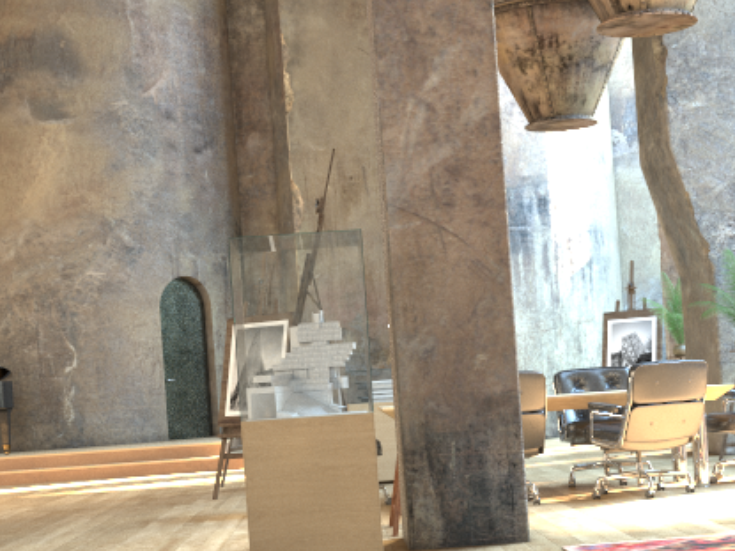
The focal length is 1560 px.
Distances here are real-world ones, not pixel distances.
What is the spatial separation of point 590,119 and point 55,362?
8.24 meters

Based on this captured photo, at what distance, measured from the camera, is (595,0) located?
12.8 m

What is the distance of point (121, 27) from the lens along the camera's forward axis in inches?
859

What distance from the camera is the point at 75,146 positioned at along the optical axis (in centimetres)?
2144

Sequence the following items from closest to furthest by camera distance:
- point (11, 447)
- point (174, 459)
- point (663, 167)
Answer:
point (663, 167), point (174, 459), point (11, 447)

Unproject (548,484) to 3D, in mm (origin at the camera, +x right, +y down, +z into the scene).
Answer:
(1411, 1634, 12042)

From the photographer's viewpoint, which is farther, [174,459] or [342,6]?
[174,459]

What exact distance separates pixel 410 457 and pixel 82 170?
47.2 feet

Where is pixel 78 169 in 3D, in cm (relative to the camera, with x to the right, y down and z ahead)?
(-392, -142, 2143)

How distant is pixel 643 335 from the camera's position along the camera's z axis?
1734 centimetres

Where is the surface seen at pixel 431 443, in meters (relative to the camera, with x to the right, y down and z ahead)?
(0.32, 0.85, 7.84)

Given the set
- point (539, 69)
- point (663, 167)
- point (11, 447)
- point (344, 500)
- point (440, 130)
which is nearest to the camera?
point (344, 500)

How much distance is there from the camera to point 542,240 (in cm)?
2172

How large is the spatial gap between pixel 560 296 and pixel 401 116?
1408 cm

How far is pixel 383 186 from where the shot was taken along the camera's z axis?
8.03 meters

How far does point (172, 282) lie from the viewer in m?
22.1

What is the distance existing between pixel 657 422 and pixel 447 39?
10.9 feet

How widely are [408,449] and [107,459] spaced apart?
460 inches

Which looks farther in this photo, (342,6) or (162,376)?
(162,376)

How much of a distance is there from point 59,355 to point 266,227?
12.7ft

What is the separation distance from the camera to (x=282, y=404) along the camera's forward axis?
2834 centimetres

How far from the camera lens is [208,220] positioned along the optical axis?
73.6ft

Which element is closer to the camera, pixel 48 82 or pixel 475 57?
pixel 475 57
